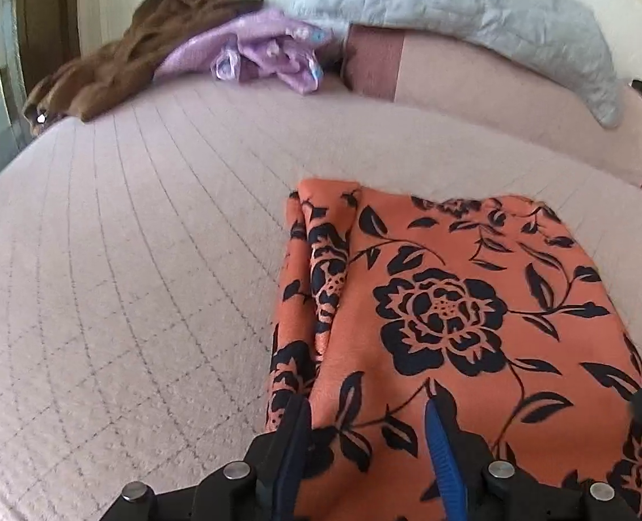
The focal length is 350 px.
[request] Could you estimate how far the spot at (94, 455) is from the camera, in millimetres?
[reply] 138
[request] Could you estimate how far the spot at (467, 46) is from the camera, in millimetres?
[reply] 479
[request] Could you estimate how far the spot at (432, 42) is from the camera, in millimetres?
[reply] 489
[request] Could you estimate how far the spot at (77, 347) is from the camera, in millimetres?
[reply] 181
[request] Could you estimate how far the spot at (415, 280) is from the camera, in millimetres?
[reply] 179
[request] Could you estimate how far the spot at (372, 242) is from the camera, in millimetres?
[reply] 201
